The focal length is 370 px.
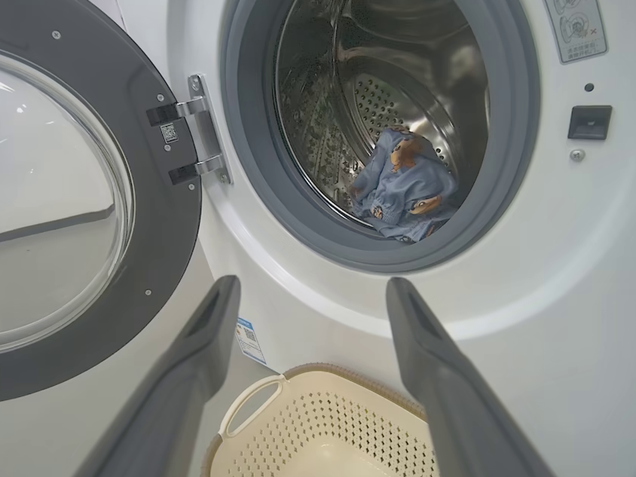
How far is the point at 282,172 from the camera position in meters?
0.506

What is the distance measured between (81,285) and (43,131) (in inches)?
7.11

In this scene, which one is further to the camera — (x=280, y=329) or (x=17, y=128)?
(x=280, y=329)

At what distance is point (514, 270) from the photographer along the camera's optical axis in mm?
329

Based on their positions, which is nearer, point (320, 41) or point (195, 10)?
point (195, 10)

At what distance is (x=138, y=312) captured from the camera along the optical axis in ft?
1.581

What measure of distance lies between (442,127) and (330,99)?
228 mm

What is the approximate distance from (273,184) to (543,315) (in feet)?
1.080

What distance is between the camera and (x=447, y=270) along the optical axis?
37.1cm

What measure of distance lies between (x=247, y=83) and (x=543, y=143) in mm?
318

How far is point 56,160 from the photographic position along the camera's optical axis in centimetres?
37.7

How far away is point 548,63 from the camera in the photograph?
0.251 meters

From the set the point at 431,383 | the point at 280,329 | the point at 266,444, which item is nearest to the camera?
the point at 431,383

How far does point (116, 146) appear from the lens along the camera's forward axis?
1.357ft

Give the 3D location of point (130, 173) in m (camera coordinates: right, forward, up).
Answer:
(-0.222, 0.429, 0.077)

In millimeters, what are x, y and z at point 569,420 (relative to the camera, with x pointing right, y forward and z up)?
(234, 341, -170)

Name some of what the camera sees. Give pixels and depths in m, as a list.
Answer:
- steel drum [379, 70]: 0.697 m

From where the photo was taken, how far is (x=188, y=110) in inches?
17.94
